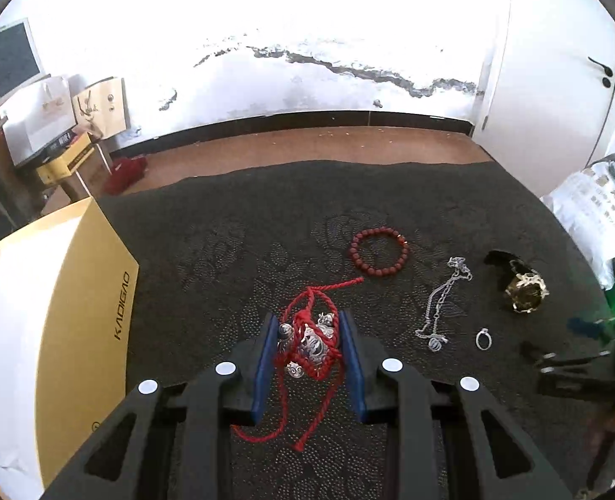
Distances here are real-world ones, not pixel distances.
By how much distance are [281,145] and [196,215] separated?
1.11 metres

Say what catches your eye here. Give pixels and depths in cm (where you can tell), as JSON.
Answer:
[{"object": "silver chain necklace", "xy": [435, 345]}, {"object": "dark mat", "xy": [219, 242], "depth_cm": 27.8}, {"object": "black strap", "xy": [522, 290], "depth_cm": 19.5}, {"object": "red bead bracelet", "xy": [378, 252]}, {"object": "silver ring", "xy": [483, 339]}]

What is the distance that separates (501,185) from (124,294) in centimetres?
58.5

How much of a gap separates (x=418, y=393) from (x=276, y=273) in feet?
0.66

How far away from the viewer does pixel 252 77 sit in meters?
1.14

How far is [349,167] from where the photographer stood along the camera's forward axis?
0.37 metres

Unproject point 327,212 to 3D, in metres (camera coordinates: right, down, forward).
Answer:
(0.024, -0.045, 0.306)

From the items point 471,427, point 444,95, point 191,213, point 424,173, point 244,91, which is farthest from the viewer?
point 444,95

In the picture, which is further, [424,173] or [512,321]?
[424,173]

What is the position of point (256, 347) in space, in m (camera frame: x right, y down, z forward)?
(-0.020, 0.037, 0.092)

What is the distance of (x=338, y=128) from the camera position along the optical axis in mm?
1421

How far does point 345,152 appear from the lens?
124.1cm

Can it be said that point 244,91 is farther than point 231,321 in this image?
Yes

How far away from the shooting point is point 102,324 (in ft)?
0.53

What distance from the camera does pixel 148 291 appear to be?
23.7 cm

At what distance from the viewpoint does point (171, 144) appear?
133.1cm

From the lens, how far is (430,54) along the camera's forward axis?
3.554ft

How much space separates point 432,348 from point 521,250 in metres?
0.22
